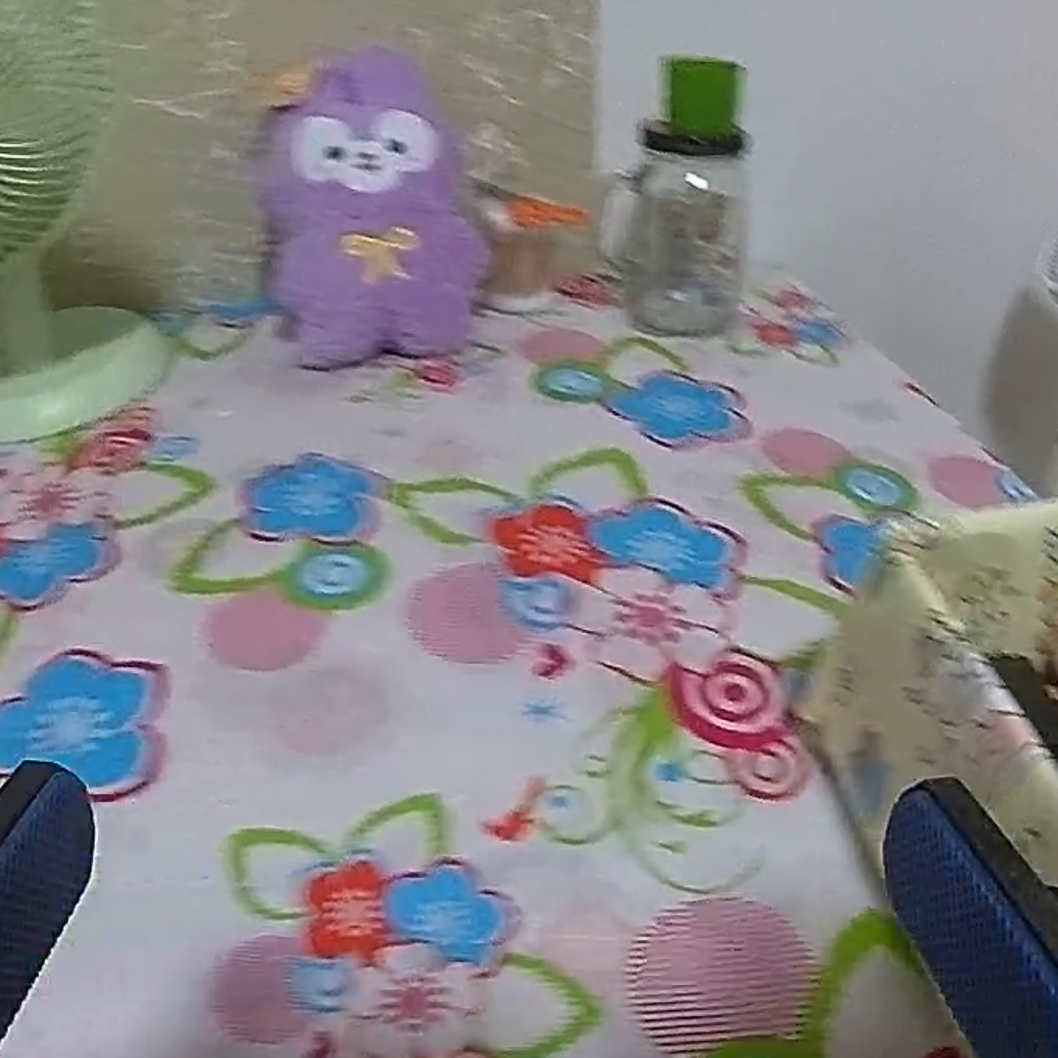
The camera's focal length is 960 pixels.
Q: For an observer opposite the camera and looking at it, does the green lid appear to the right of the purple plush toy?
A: no
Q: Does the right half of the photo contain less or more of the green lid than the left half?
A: more
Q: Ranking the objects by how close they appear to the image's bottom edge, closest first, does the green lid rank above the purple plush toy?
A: no
